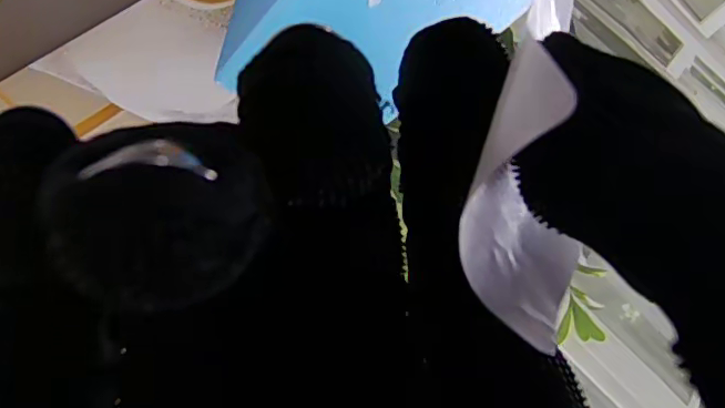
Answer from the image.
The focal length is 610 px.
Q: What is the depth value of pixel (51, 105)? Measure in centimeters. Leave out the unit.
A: 46.0
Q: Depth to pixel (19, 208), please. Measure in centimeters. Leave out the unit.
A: 7.5
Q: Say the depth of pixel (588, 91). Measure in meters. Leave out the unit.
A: 0.077
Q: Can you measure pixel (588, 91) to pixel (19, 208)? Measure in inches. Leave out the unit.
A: 2.9
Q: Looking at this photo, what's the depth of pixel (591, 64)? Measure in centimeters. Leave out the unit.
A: 8.2
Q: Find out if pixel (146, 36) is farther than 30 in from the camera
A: No.
